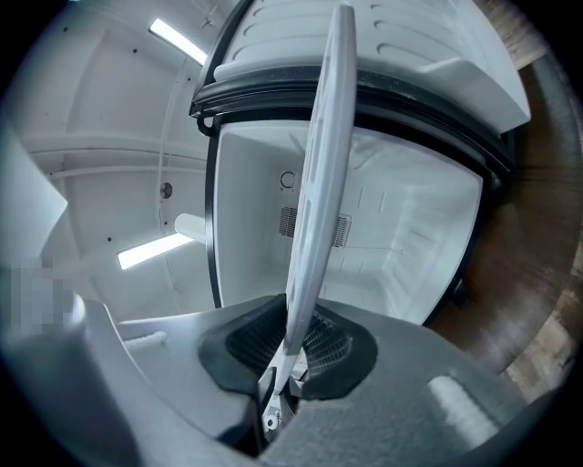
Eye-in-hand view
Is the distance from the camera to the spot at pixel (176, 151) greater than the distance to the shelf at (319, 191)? Yep
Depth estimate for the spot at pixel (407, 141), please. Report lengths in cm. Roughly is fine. 12 centimeters
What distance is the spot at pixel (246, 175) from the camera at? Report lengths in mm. 245 millimeters
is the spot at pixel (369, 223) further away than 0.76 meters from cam Nope
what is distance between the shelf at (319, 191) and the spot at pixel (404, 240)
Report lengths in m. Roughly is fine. 0.36 meters
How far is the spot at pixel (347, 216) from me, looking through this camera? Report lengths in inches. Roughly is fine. 14 inches
